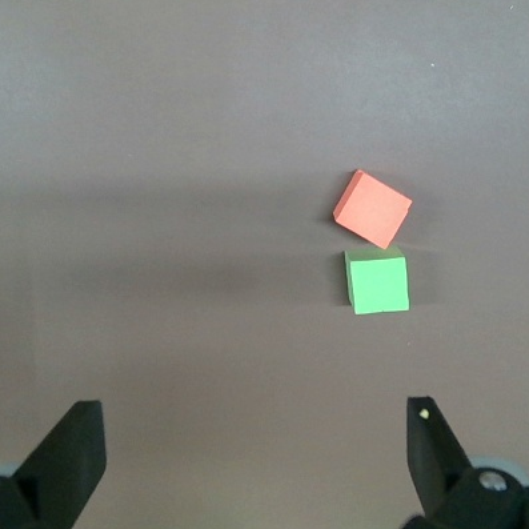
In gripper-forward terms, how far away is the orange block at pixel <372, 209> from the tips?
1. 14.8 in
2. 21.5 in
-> 1. 14.8 in
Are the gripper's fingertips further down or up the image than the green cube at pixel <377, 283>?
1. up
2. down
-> 2. down
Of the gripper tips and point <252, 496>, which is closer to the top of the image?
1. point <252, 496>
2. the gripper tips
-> 2. the gripper tips
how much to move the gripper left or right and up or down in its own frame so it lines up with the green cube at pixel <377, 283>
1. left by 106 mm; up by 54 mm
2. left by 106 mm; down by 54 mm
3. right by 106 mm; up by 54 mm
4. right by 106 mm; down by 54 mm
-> 4. right by 106 mm; down by 54 mm
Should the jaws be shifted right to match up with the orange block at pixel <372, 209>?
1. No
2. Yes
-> 2. Yes
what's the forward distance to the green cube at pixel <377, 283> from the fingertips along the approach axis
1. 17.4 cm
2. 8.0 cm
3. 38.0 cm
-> 3. 38.0 cm
